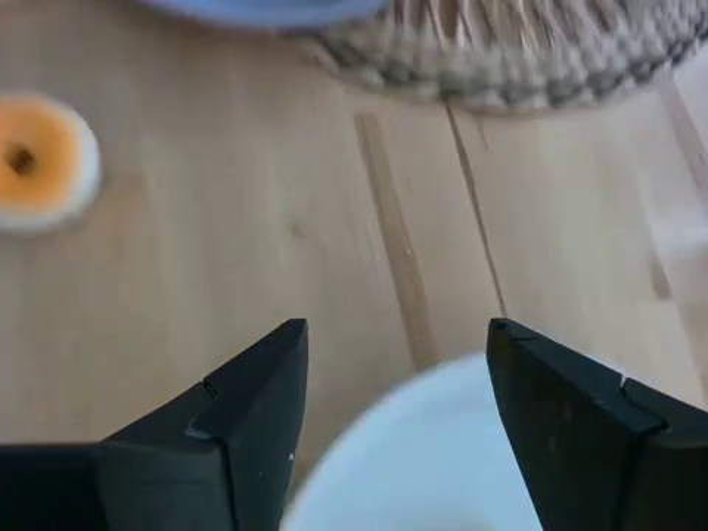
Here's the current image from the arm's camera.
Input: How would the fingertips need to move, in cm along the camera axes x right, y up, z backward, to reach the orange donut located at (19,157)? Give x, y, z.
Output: (-13.1, 5.5, -5.6)
